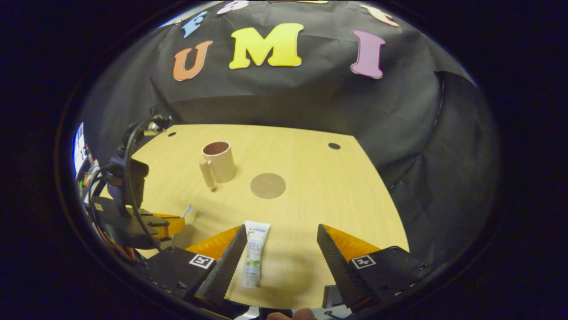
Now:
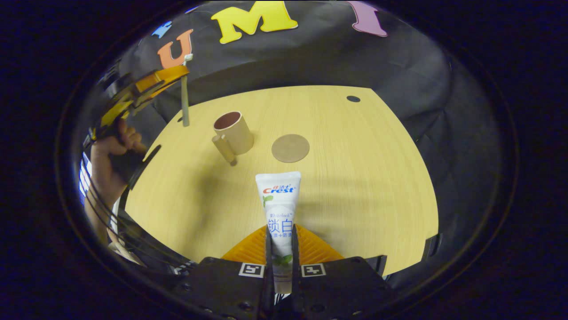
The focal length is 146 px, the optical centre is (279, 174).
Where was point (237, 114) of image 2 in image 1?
[226, 145]
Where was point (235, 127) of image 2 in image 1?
[222, 156]
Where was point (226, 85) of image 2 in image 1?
[223, 113]
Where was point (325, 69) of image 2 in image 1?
[316, 114]
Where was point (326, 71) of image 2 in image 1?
[316, 116]
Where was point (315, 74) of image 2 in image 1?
[305, 118]
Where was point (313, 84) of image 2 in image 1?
[302, 128]
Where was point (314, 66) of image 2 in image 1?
[307, 110]
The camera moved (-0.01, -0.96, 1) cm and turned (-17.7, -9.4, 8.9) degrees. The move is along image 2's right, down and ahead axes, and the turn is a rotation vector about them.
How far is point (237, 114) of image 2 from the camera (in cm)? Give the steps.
Match in image 1: (226, 145)
Lens distortion: too large to triangulate
Depth by eye ≈ 32.9 cm
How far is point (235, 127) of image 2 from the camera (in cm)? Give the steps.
Match in image 1: (222, 156)
Lens distortion: too large to triangulate
Depth by eye ≈ 30.1 cm
